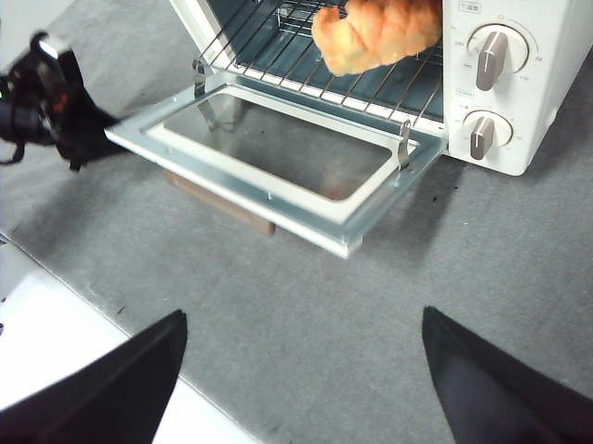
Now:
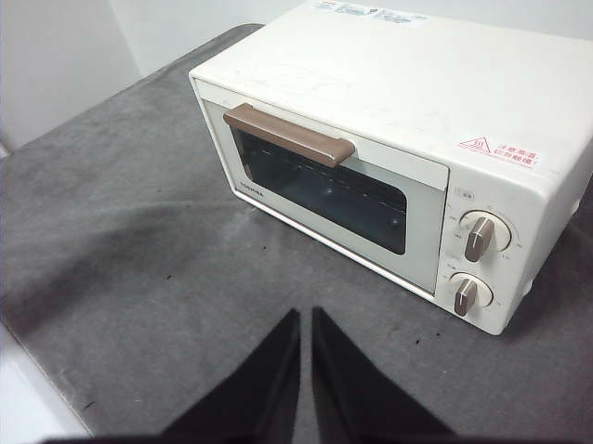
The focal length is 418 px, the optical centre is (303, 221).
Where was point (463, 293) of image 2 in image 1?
[478, 133]
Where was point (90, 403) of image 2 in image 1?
[121, 309]
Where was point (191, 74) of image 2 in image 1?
out of view
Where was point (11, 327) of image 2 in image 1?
[31, 254]
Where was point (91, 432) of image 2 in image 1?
[128, 333]
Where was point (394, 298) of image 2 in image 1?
hidden
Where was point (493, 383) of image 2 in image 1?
[518, 225]
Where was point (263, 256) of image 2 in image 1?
[263, 143]
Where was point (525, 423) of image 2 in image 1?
[555, 258]
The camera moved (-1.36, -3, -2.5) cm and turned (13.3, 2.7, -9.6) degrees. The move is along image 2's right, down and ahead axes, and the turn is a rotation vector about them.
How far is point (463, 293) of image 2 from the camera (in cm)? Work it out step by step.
Same point in image 1: (478, 133)
Lens distortion: small
Without the rotation = (478, 133) rotated by (-13.3, -2.7, 9.6) degrees = (457, 259)
Parallax in y = 259 − 293 = -34 px
Pixels from centre = 259 − 221 = 38 px
Depth = (focal length × move down − pixels from centre × move ahead) / parallax = (418 × (-3) − 38 × (-2.5)) / (-34) = (-1254 − (-95)) / (-34) = -1159 / (-34) = 34.1 cm
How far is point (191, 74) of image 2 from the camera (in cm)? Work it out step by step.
Same point in image 1: out of view, so can't triangulate
Estimated depth ≈ 44.0 cm
